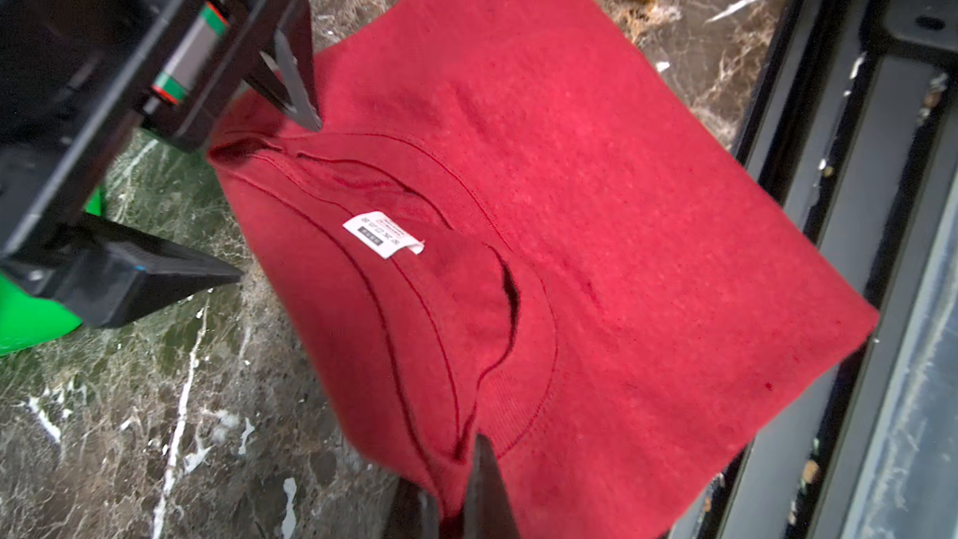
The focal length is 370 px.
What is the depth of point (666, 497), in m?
0.15
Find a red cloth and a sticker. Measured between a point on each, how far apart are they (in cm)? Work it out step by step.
Red cloth: at (616, 310), depth ~ 16.7 cm
Sticker: at (374, 227), depth ~ 16.6 cm
Difference in the image plane ~ 11.4 cm
Depth difference = 16.7 - 16.6 = 0.1 cm
Distance = sqrt(difference in the image plane**2 + depth difference**2) = sqrt(11.4**2 + 0.1**2) = 11.4 cm
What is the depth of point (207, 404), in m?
0.22
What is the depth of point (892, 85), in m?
0.18
